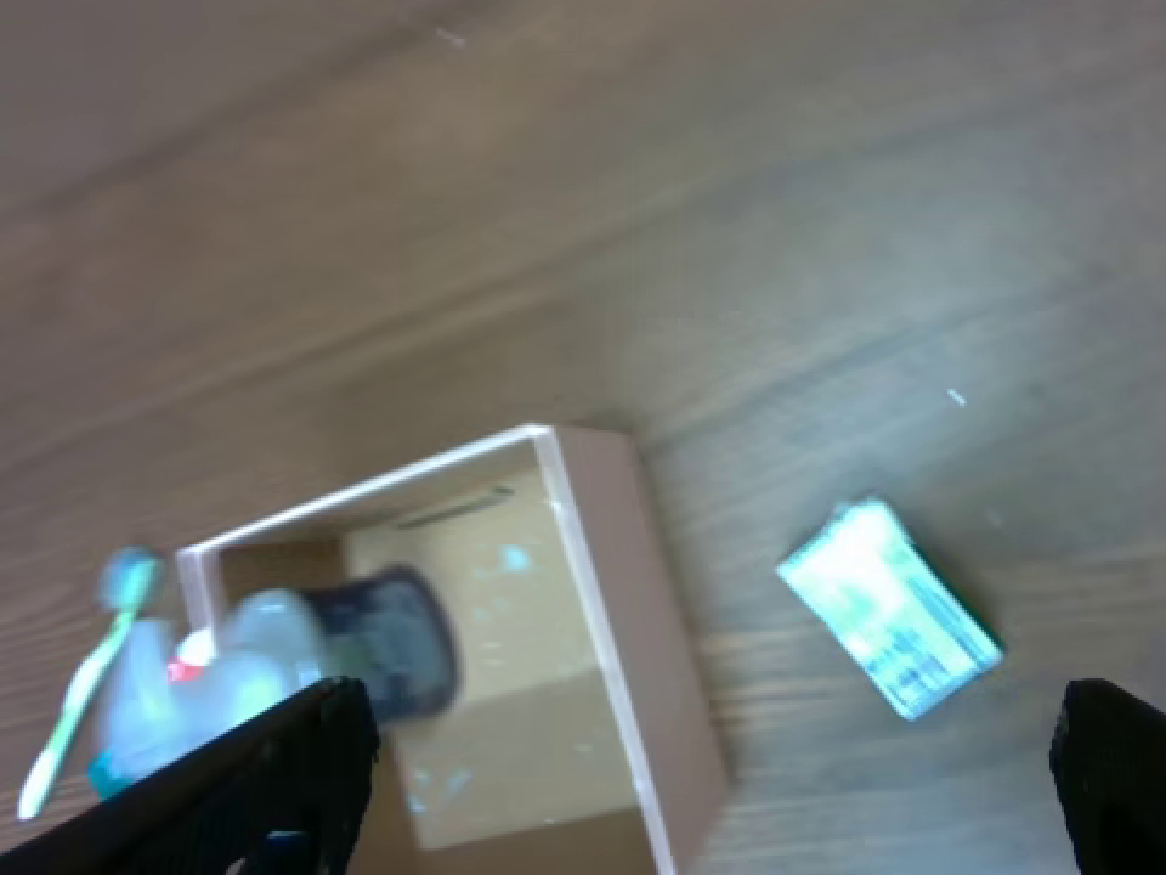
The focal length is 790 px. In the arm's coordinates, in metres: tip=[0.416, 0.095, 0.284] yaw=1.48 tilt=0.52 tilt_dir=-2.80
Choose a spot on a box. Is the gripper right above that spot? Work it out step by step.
Box: pixel (559, 776)
Going straight down, the gripper lands at: (844, 539)
Gap right in the picture ~ -0.147 m
Gap up in the picture ~ -0.129 m
Picture right, in the arm's axes = (cos(yaw), sin(yaw)) = (cos(1.48), sin(1.48)) = (0.091, 0.996)
Picture up, in the arm's axes = (-sin(yaw), cos(yaw)) = (-0.996, 0.091)
Move = gap right * picture right + gap up * picture up = -0.147 * (0.091, 0.996) + (-0.129) * (-0.996, 0.091) = (0.115, -0.158) m
Goal = tip + move = (0.416, 0.095) + (0.115, -0.158) = (0.531, -0.063) m
Distance to move = sqrt(0.115**2 + (-0.158)**2) = 0.195 m
Lined up (within 0.02 m)? 0.195 >= 0.02, so no
